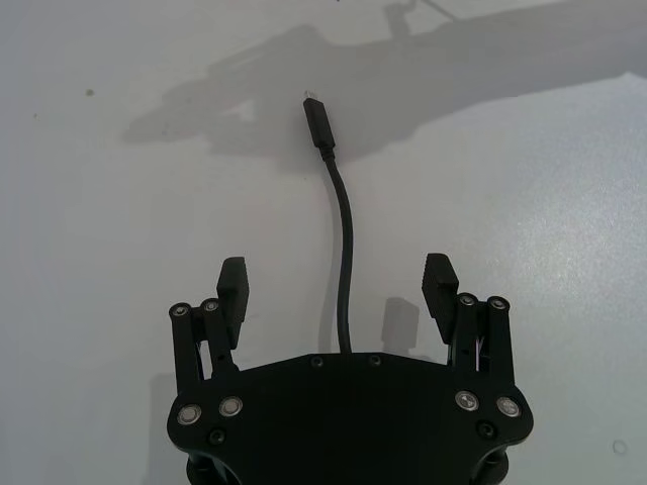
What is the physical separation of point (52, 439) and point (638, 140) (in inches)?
13.92

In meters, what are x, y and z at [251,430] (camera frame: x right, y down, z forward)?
(-0.018, 0.047, 0.100)

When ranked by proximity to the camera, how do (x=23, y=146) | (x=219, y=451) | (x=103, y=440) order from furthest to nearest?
1. (x=23, y=146)
2. (x=103, y=440)
3. (x=219, y=451)

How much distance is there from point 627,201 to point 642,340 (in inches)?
2.96

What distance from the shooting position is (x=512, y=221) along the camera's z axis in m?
0.219

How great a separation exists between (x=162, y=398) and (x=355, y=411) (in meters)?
0.134

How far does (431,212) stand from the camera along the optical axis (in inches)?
8.96

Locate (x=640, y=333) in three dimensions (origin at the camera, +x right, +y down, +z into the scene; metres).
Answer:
(0.156, 0.044, 0.194)

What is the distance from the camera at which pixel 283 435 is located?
98 millimetres

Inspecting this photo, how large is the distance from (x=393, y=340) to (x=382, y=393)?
0.101m

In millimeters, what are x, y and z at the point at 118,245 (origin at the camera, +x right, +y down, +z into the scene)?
(-123, 0, 239)

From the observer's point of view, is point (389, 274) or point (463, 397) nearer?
point (463, 397)

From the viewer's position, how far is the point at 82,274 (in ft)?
0.764

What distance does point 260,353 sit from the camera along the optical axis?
20.9 cm

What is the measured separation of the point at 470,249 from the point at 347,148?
0.319 feet

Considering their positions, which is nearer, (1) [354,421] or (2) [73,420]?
(1) [354,421]

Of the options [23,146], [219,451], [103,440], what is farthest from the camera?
[23,146]

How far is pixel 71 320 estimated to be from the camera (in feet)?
0.724

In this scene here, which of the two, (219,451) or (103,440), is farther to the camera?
(103,440)

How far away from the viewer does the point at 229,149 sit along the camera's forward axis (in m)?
0.264

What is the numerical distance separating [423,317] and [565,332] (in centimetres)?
7.0

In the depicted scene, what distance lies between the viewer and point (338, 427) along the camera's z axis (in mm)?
100

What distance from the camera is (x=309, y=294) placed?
22.2 cm
